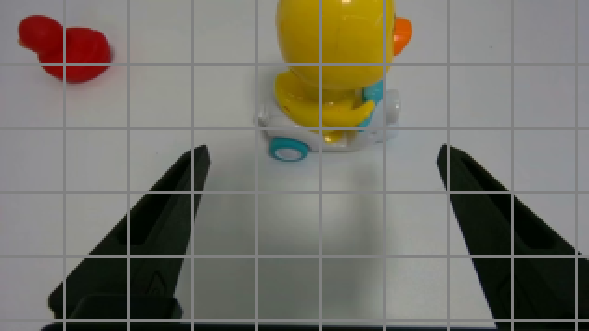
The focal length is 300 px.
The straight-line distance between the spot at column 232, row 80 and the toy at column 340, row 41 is 5.4 in.
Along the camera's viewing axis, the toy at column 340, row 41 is 4.5 in out.
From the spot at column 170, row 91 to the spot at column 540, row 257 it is 9.3 in.
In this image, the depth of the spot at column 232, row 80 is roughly 9.2 in.
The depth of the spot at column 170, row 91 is 9.0 in.
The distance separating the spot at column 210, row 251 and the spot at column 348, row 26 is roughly 5.7 in.
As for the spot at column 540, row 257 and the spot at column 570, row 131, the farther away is the spot at column 570, row 131.
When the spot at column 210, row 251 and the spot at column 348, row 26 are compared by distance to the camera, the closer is the spot at column 348, row 26.
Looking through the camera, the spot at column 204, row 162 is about 4.5 in away.
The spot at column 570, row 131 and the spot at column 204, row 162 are 10.0 in apart.
